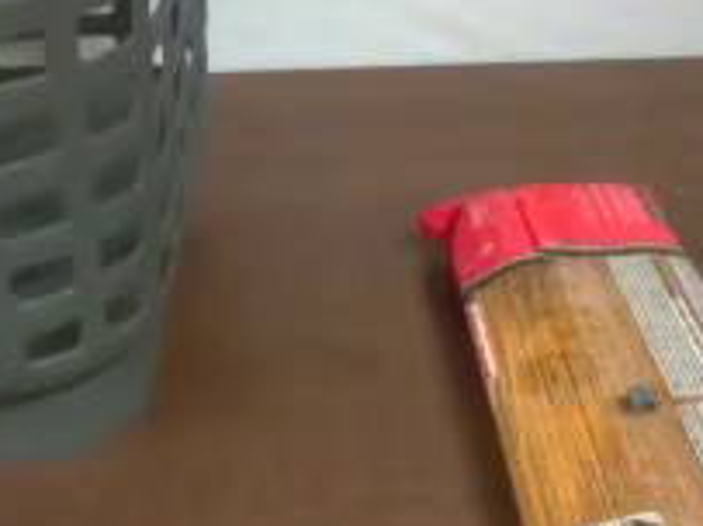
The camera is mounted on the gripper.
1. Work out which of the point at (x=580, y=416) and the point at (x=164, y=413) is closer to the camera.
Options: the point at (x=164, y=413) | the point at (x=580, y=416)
the point at (x=580, y=416)
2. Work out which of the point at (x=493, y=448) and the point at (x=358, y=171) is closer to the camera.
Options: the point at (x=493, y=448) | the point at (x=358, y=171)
the point at (x=493, y=448)
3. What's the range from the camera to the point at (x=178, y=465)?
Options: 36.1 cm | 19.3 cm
36.1 cm
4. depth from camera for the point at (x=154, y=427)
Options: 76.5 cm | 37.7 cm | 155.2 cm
37.7 cm
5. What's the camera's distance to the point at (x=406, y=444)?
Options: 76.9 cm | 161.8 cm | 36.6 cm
36.6 cm
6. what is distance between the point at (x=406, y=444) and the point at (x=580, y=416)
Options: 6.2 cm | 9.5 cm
6.2 cm
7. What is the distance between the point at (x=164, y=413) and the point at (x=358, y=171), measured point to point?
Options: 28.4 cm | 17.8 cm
17.8 cm
